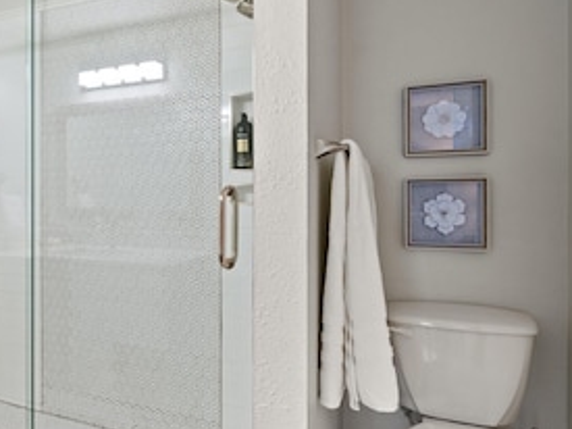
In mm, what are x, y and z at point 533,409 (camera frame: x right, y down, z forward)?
(811, 671, 2178)

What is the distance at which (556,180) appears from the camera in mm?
2123

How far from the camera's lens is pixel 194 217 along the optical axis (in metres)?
1.69

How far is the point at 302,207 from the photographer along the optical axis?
127cm

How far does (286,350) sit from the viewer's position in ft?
4.28

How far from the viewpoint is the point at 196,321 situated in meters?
1.74

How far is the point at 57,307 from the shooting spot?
72.3 inches

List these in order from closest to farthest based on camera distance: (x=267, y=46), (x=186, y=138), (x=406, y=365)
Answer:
(x=267, y=46) → (x=186, y=138) → (x=406, y=365)

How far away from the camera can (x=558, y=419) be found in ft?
7.11

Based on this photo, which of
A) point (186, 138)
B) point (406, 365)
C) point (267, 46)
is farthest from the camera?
point (406, 365)

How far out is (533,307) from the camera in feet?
7.08

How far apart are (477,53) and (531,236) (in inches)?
26.8

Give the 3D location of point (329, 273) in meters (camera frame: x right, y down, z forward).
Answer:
(0.10, 0.16, 1.53)

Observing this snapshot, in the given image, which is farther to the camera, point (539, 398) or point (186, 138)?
point (539, 398)

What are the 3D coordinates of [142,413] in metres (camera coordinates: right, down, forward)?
(-0.51, 0.69, 1.81)

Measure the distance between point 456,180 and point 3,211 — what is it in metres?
1.74

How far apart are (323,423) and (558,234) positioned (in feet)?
3.56

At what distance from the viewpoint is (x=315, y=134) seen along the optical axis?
1.41 metres

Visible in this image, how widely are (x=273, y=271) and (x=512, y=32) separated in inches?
54.9

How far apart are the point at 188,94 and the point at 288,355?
847 mm

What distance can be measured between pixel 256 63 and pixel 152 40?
0.60 meters

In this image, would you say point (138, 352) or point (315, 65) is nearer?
point (315, 65)
